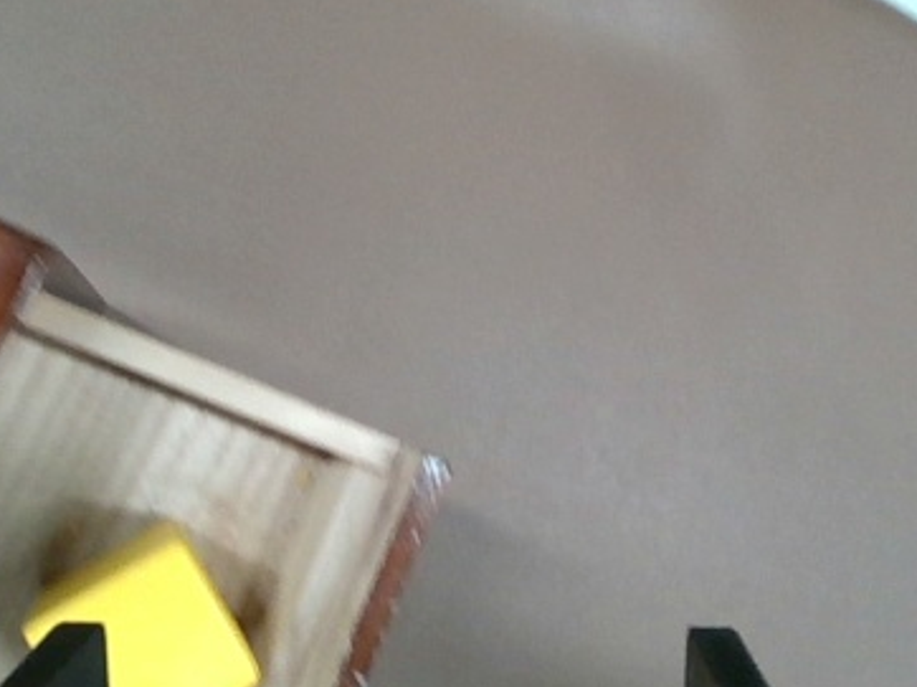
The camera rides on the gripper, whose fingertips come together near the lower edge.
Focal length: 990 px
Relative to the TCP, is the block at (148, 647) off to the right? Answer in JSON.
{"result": false}

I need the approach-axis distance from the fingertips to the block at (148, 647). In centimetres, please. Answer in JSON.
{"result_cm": 11.3}

